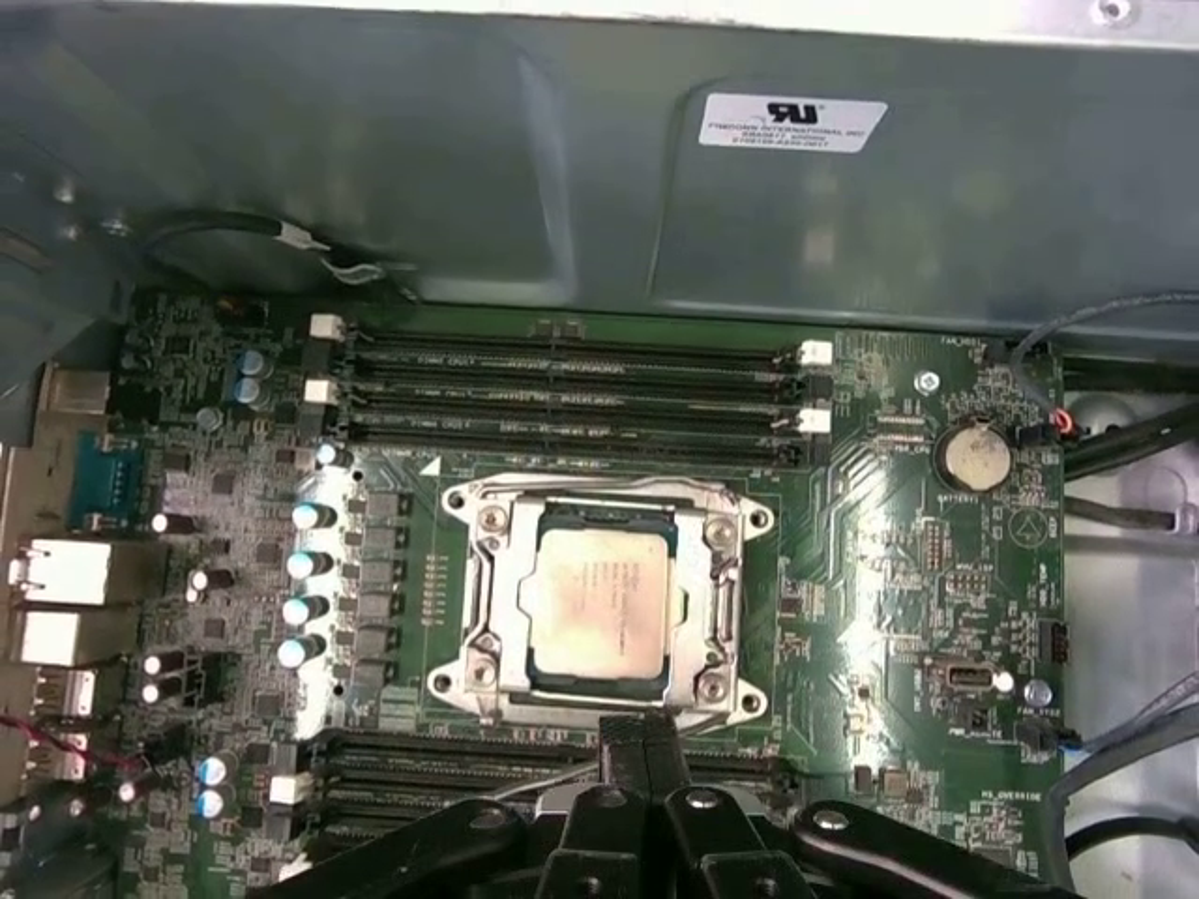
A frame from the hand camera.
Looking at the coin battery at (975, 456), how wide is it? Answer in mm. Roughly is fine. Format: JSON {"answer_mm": 24}
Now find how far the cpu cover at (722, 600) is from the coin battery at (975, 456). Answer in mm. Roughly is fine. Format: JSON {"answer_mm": 90}
